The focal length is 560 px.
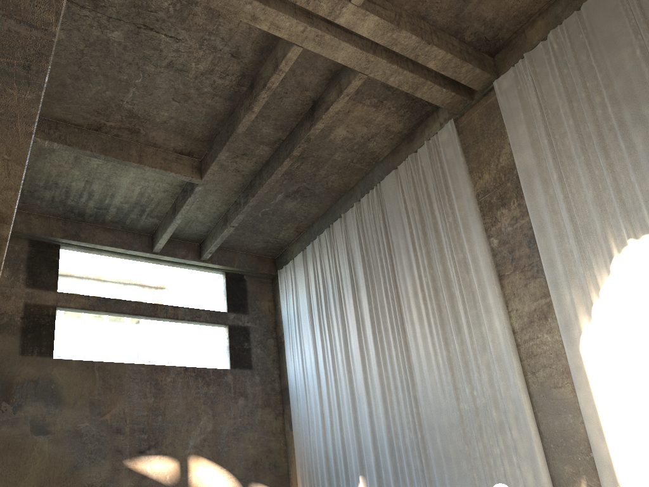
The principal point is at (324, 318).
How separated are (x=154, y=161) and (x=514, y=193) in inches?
302

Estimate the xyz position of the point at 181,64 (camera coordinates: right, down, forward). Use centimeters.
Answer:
(-267, -475, 1040)

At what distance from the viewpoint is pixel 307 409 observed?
1517 cm

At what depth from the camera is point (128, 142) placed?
12.1m

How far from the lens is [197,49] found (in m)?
10.1

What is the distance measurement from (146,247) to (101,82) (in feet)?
18.8

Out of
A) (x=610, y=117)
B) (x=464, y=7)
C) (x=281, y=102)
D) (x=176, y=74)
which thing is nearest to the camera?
(x=610, y=117)

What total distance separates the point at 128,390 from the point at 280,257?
6.32 metres

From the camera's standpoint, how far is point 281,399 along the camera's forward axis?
54.8 feet

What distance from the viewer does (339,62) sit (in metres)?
10.1

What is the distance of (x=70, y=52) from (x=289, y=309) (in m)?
8.79

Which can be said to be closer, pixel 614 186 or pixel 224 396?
pixel 614 186

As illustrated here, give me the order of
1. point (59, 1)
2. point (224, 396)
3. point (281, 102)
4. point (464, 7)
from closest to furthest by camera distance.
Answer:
1. point (59, 1)
2. point (464, 7)
3. point (281, 102)
4. point (224, 396)

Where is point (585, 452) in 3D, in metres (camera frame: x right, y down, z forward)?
(4.05, 2.07, 8.63)

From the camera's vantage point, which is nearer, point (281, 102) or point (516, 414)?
point (516, 414)

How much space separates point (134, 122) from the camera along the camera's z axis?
459 inches

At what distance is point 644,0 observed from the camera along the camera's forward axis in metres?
8.42

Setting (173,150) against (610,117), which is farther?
(173,150)

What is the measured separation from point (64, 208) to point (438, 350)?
10051 millimetres

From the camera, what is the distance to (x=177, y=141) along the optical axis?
1234cm

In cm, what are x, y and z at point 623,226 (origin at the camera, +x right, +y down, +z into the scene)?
(445, -137, 828)

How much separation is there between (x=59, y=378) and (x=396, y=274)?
8.46 m

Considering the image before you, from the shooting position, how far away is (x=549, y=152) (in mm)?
9524
